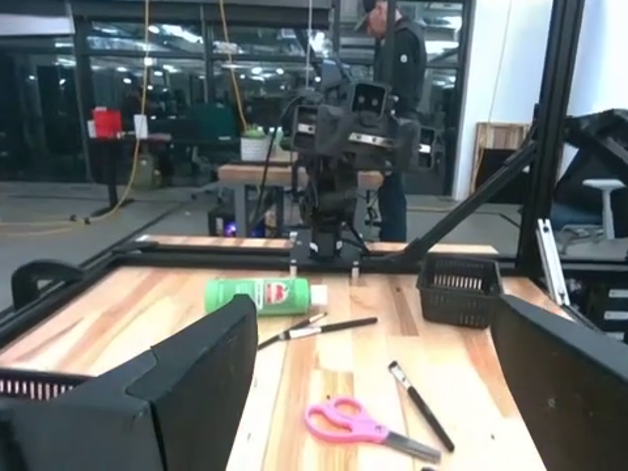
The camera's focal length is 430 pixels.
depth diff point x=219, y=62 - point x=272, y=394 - 3.353 metres
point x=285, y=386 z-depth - 0.433 metres
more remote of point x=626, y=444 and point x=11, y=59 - point x=11, y=59
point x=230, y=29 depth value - 3.743 metres
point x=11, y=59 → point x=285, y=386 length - 4.590 metres
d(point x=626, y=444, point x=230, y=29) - 4.180 metres
